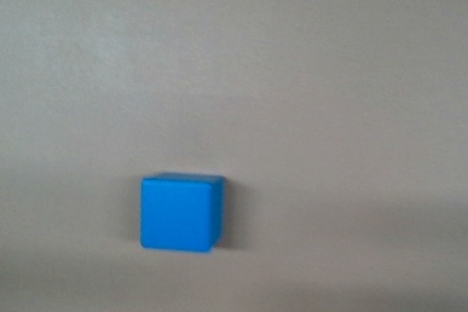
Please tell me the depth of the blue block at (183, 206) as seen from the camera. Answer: 32.3 cm.
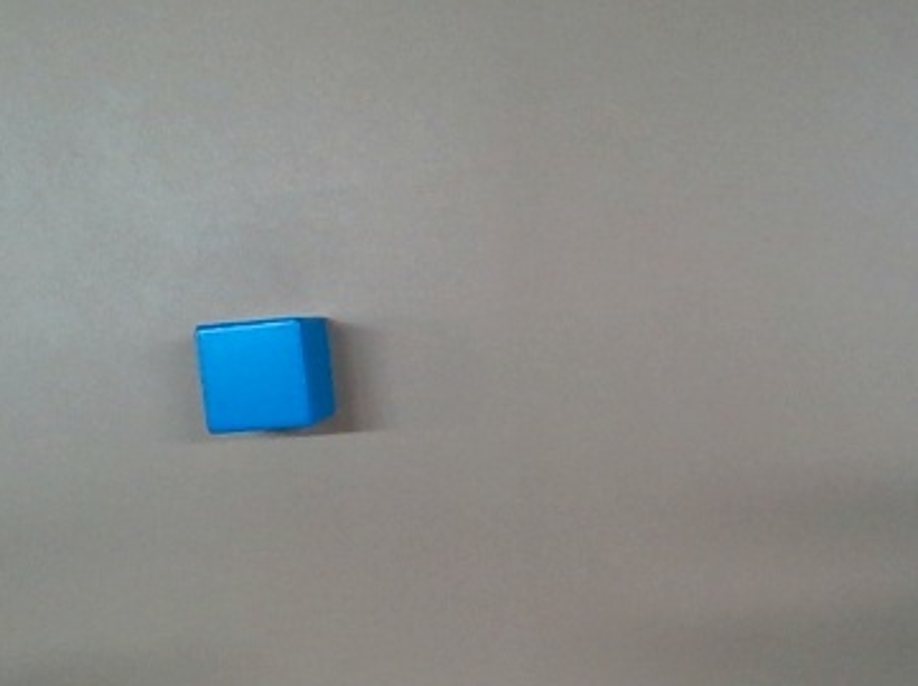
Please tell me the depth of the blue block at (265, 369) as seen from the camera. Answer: 44.7 cm.
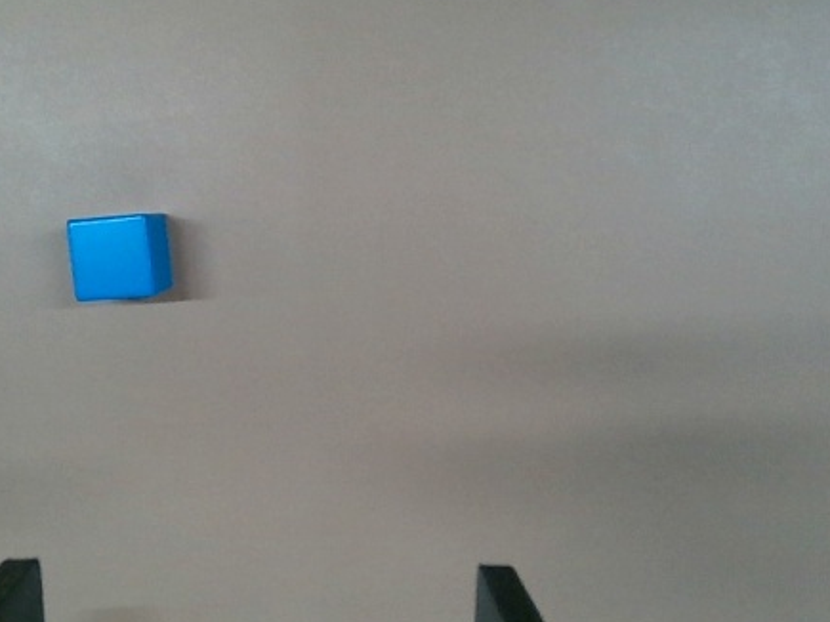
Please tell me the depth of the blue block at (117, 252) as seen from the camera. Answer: 44.5 cm.
